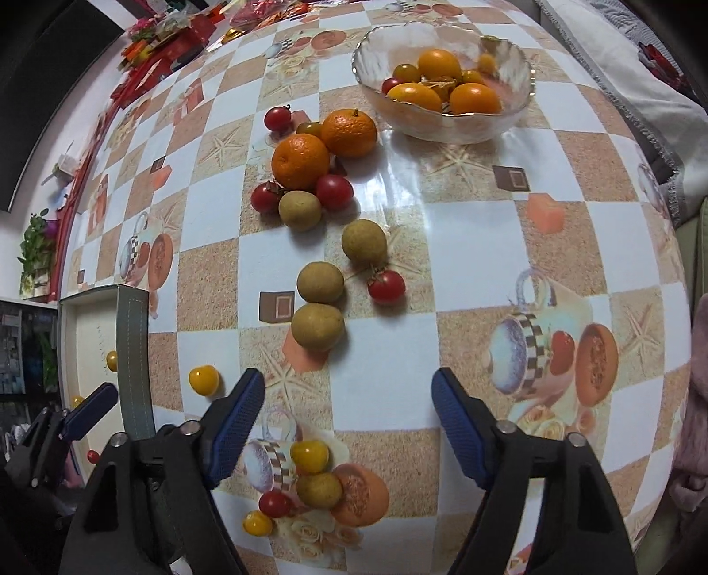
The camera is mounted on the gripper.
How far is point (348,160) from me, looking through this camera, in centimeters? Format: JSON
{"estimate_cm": 16.8}
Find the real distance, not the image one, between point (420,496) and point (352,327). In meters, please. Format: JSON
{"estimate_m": 0.114}
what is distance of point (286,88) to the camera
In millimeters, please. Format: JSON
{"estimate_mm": 195}
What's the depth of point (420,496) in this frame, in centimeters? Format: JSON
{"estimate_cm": 13.1}
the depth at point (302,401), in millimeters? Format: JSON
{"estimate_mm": 155}
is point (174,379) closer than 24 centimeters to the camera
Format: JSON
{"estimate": true}
